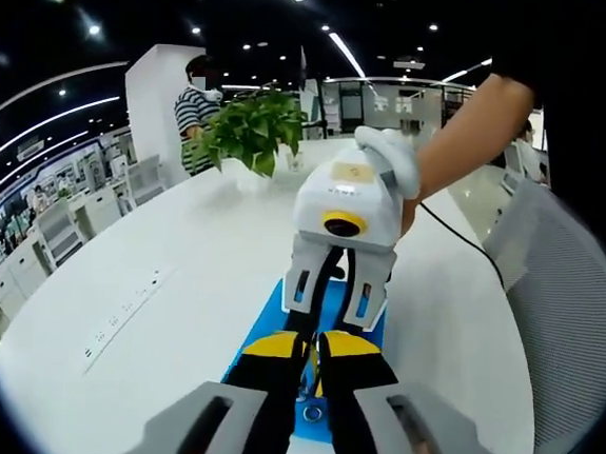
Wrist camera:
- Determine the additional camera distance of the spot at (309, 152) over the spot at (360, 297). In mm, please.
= 1076
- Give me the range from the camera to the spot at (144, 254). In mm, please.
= 441
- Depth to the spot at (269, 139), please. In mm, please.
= 587
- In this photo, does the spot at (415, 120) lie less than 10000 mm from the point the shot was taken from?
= Yes
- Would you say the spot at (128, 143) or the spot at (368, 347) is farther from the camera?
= spot at (128, 143)
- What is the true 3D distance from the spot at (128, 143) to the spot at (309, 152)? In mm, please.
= 4664
